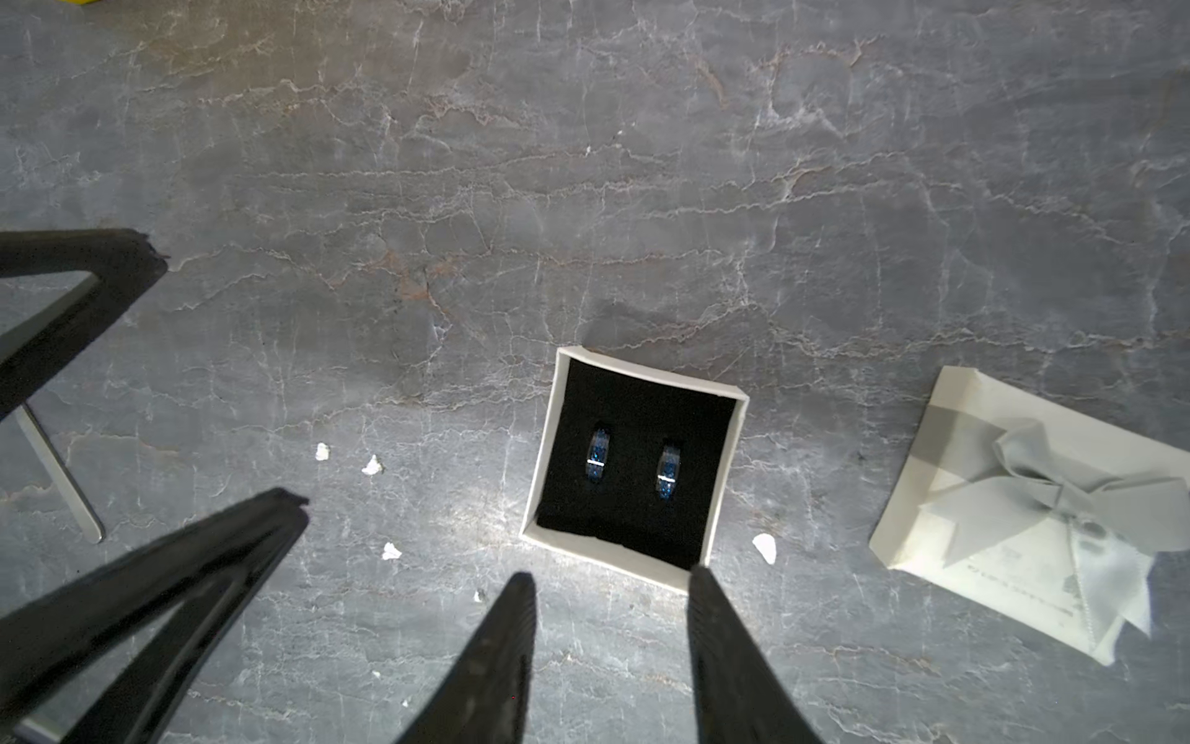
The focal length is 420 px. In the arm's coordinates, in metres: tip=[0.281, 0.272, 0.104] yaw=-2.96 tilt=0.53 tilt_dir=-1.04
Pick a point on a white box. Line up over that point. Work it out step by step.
White box: at (580, 546)
Going straight down, the gripper lands at: (644, 492)
Gap right in the image ~ -0.027 m
Gap up in the image ~ -0.022 m
Image right, in the arm's axes = (cos(yaw), sin(yaw)) = (cos(-2.96), sin(-2.96)) = (-0.984, -0.181)
Image up, in the arm's axes = (-sin(yaw), cos(yaw)) = (0.181, -0.984)
Move = gap right * image right + gap up * image up = -0.027 * (-0.984, -0.181) + (-0.022) * (0.181, -0.984) = (0.023, 0.027) m
Target = tip + move = (0.281, 0.272) + (0.023, 0.027) = (0.304, 0.299) m
Length of the move = sqrt(0.023**2 + 0.027**2) = 0.035 m
Lined up to begin with (within 0.02 m)? 0.035 >= 0.02, so no
